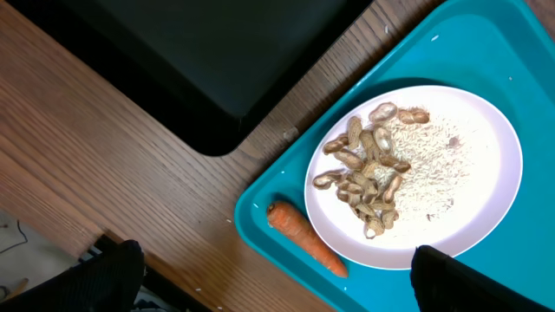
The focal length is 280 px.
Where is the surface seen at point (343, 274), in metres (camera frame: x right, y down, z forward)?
(0.072, 0.129, 0.307)

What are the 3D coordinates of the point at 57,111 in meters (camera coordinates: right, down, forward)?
(-0.208, -0.043, 0.262)

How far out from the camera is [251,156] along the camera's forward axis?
0.890 ft

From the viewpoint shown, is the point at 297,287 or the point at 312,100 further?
the point at 297,287

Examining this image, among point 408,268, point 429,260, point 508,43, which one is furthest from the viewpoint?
point 408,268

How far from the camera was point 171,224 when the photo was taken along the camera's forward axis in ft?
1.02

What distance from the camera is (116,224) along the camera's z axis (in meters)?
0.31

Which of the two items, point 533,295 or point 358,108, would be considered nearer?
point 358,108

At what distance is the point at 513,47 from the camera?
8.55 inches

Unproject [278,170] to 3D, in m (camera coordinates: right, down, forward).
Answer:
(0.000, 0.013, 0.269)

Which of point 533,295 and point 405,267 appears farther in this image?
point 533,295

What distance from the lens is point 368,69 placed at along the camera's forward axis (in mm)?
234

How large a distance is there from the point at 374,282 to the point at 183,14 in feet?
1.10

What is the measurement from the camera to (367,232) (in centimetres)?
28.7

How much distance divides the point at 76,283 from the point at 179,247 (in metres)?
0.28

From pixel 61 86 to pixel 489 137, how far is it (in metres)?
0.38

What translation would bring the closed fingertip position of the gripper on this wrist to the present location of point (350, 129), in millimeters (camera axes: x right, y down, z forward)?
(63, -57, 148)

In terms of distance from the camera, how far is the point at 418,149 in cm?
24.4

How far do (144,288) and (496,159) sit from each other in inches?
14.90

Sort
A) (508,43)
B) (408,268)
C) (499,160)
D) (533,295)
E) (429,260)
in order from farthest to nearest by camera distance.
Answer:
(533,295) > (408,268) > (499,160) > (508,43) > (429,260)

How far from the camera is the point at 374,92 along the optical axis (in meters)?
0.24

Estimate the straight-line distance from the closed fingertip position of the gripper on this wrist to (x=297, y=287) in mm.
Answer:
274

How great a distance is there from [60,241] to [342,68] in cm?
36.6

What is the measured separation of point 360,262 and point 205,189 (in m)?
0.17

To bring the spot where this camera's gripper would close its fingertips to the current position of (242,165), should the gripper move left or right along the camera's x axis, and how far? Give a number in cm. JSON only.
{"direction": "left", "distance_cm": 3.4}

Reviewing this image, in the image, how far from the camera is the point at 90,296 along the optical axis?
0.07m

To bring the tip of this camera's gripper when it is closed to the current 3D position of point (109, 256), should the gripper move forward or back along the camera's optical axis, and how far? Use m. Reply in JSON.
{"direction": "back", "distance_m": 0.017}
